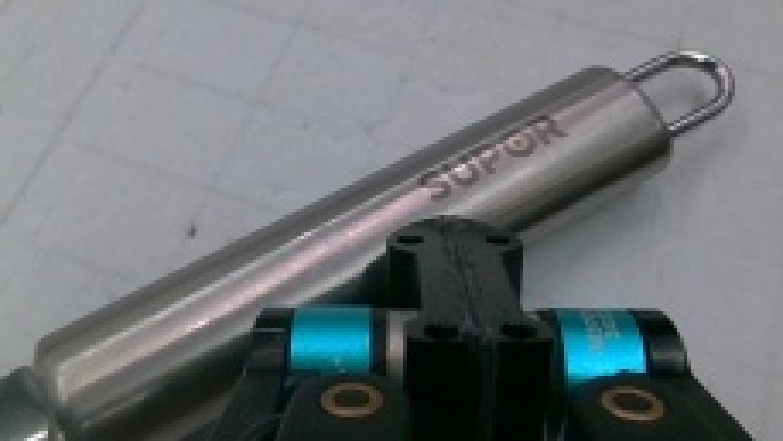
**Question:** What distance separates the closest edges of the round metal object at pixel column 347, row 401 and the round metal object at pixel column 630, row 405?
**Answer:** about 2 cm

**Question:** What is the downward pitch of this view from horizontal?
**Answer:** about 62 degrees

